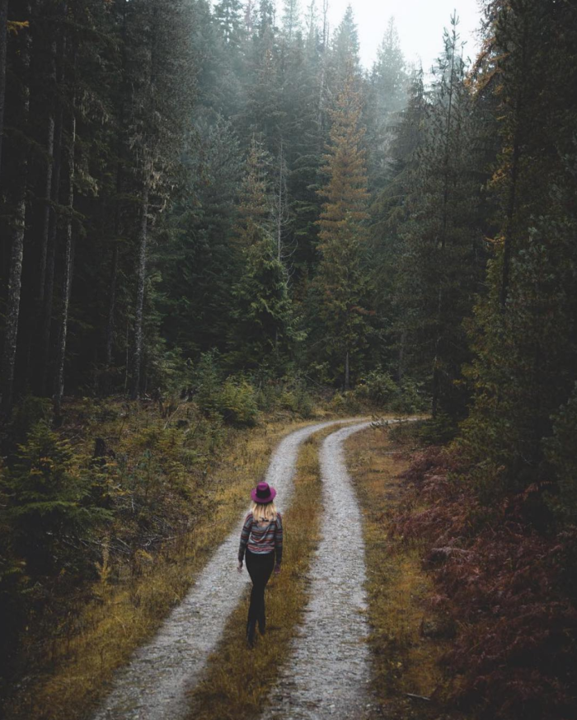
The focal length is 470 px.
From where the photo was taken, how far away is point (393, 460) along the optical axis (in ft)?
71.4

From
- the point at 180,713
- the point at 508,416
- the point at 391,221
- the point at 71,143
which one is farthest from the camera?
the point at 391,221

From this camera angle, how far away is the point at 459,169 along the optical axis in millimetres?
22859

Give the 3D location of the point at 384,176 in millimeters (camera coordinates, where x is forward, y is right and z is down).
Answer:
(56219, 11437, -21844)

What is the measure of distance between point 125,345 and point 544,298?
72.4 feet

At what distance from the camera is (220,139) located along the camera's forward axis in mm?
47562

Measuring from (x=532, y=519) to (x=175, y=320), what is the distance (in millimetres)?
40190

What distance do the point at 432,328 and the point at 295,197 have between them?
35.5 meters

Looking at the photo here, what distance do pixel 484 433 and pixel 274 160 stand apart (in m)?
49.2

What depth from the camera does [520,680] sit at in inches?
215

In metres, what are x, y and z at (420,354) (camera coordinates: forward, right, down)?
(23.39, 6.56, -0.27)

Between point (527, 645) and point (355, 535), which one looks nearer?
point (527, 645)

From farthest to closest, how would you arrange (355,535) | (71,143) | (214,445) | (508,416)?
(214,445)
(71,143)
(355,535)
(508,416)

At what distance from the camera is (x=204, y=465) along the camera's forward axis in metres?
18.6

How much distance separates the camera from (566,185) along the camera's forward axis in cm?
866

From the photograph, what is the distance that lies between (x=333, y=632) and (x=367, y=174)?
2191 inches

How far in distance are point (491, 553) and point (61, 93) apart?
17.9m

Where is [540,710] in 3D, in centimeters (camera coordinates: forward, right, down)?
(516, 275, 383)

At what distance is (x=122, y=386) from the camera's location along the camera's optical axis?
89.4ft

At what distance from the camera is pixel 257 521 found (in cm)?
732

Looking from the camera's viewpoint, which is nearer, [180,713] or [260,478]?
[180,713]

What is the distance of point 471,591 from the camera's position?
8.00 meters

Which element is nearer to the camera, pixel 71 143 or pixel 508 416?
pixel 508 416
